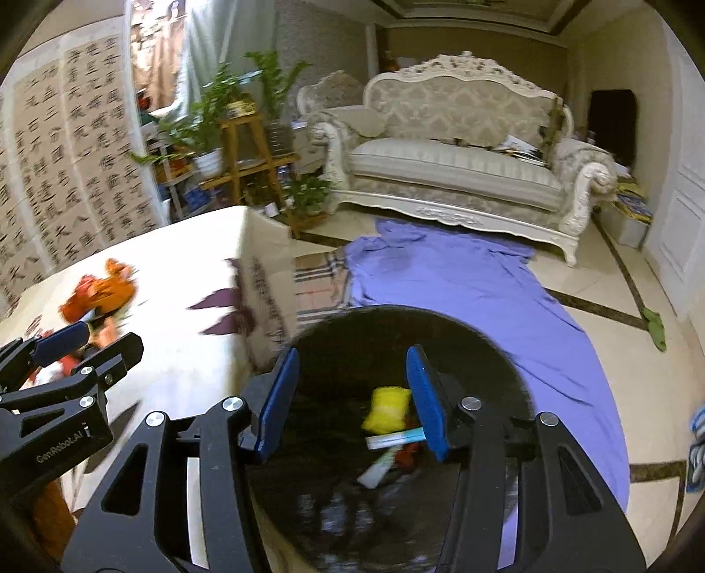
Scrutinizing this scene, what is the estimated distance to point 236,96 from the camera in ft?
3.48

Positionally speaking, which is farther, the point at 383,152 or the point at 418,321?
the point at 383,152

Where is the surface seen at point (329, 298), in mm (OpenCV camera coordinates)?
(-103, 60, 1154)

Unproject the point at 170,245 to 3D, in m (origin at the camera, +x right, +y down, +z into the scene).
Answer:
(-0.276, -0.059, 0.339)

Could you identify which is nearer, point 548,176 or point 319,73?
point 548,176

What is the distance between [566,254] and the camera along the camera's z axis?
1194 mm

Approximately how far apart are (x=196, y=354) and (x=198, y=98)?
5.185ft

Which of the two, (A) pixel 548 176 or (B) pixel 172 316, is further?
(A) pixel 548 176

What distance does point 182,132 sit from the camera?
3.399 feet

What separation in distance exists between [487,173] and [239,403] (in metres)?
1.46

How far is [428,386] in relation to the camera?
3.45 inches

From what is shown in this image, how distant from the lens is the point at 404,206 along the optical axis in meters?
1.55

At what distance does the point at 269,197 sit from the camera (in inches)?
58.46

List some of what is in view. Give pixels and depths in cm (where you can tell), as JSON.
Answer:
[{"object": "ornate cream sofa", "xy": [463, 163], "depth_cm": 124.4}, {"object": "green rag", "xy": [654, 326]}, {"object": "purple cloth", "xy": [463, 287], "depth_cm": 113.7}, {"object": "black trash bin", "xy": [353, 335], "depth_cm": 32.0}, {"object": "yellow wad", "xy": [388, 408], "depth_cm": 33.5}, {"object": "calligraphy screen", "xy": [75, 154]}]

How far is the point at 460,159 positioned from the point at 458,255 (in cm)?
51.7

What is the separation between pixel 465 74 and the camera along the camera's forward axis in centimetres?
148.0

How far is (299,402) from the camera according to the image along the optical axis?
28.8cm

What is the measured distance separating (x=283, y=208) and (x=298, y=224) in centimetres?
15.3
